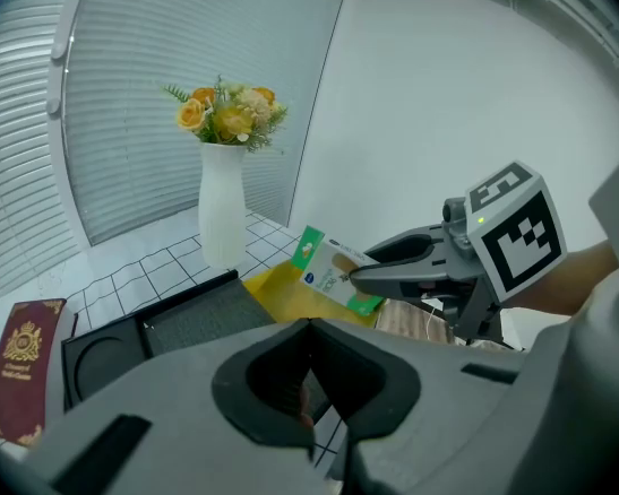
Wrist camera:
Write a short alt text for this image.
A gripper with black-and-white square markers holds a small green and white box near a tiled surface with a vase of flowers and a dark red book.

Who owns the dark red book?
The photo doesn't show that.

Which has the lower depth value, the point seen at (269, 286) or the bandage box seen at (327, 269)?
the bandage box

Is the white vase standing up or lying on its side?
The white vase is standing upright.

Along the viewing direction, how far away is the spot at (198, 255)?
339 millimeters

